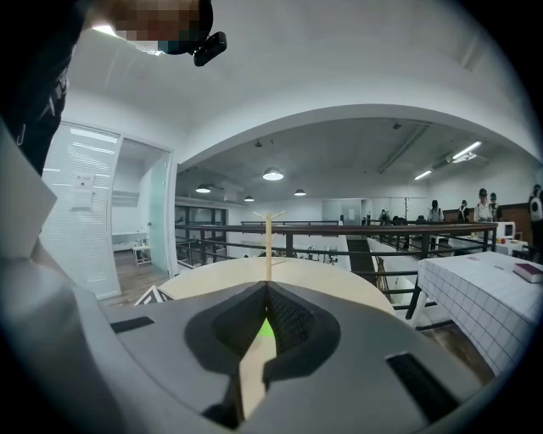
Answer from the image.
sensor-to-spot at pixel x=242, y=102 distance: 1.5 metres
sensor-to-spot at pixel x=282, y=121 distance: 1.2 metres
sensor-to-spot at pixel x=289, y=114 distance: 1.1 metres
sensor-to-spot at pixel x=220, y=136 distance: 1.6 metres
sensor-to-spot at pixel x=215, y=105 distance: 1.8 metres
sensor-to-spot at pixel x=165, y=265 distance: 1.9 metres
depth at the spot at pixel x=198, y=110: 2.0 metres
